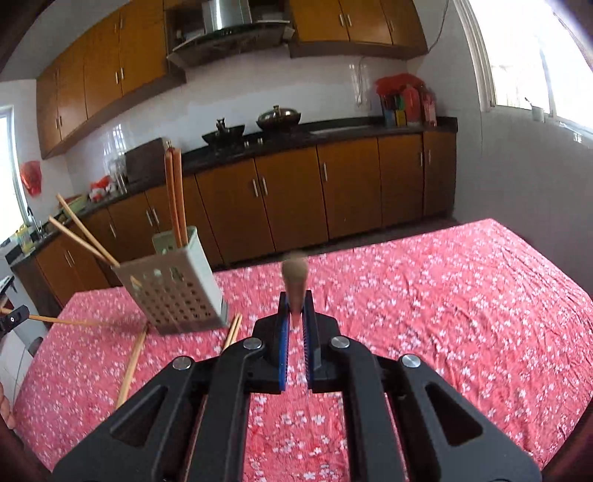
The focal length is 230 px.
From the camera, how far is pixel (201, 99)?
It's 150.0 centimeters away.
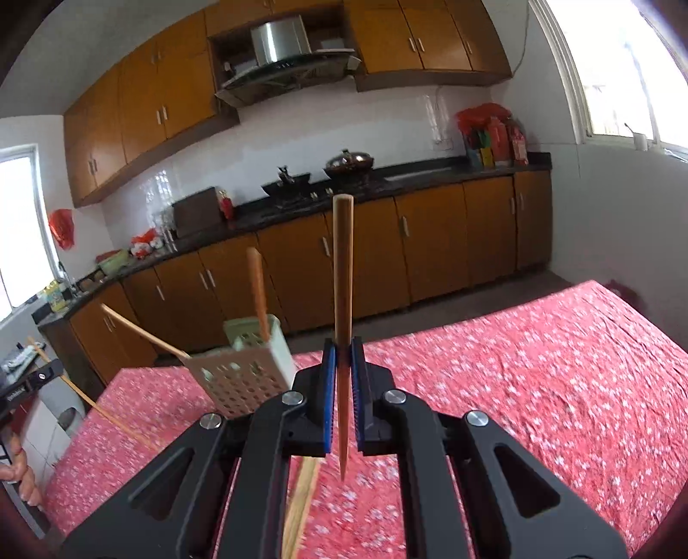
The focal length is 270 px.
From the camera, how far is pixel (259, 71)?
It's 110.1 centimeters away.
